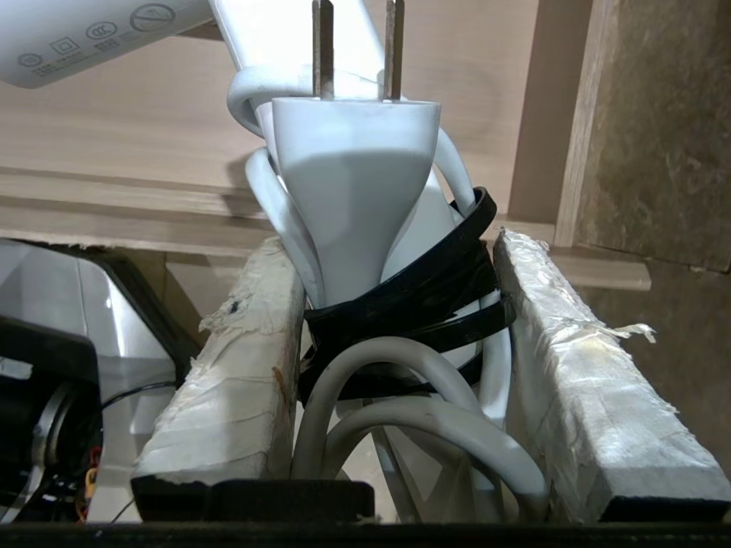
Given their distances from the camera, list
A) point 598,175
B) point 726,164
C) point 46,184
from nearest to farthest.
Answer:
point 726,164 → point 46,184 → point 598,175

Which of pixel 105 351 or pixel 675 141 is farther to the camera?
pixel 105 351

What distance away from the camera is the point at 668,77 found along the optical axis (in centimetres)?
47.8

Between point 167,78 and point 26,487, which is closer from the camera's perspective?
point 167,78

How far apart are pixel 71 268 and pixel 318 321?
0.526 metres

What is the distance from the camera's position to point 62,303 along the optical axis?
21.49 inches

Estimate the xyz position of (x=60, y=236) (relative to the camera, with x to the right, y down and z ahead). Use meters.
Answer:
(-0.208, -0.026, 0.332)

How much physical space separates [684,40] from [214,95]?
1.507 ft

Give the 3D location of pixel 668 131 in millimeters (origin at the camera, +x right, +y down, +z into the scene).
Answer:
(291, -137, 474)

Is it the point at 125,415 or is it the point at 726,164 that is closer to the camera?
the point at 726,164

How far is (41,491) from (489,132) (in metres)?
0.730

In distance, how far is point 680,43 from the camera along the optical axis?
0.463m

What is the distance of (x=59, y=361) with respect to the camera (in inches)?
22.13

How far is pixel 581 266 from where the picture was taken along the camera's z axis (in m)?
0.381

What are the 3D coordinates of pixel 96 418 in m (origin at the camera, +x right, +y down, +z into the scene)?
(-0.351, 0.189, 0.633)

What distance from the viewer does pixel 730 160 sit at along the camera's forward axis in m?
0.398

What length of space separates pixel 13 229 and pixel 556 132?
447 mm

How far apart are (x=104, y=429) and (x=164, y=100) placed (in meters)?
0.386

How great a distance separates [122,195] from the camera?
47.9cm

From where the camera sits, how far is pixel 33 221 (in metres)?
0.347

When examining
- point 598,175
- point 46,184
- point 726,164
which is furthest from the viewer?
point 598,175

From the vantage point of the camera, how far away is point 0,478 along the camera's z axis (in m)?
0.626

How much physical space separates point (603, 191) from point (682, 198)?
13.5 centimetres
